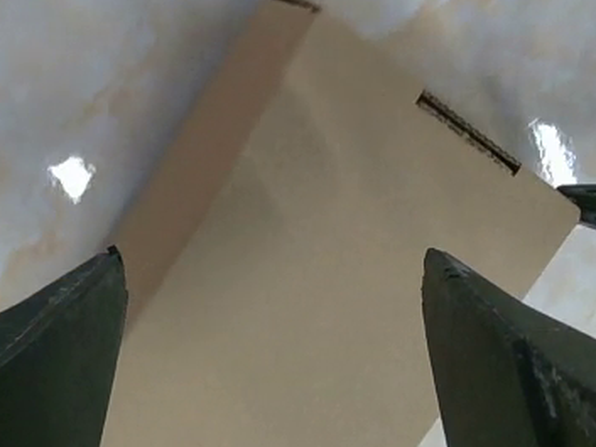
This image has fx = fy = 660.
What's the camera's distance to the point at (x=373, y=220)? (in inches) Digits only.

8

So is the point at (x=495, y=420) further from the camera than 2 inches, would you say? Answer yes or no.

yes

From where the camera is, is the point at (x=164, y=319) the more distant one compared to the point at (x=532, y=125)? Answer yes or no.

no

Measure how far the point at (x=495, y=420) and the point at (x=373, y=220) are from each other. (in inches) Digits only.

4

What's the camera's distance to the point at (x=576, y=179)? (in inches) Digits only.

12

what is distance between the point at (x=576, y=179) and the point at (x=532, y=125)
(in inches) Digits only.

2

